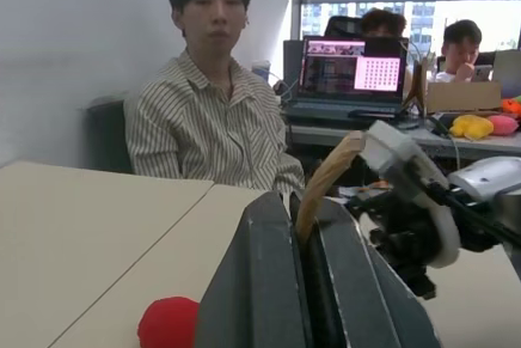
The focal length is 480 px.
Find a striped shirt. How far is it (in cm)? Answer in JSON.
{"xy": [206, 127], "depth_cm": 105.2}
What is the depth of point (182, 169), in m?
1.071
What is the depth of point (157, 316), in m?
0.376
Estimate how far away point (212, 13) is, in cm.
98.5
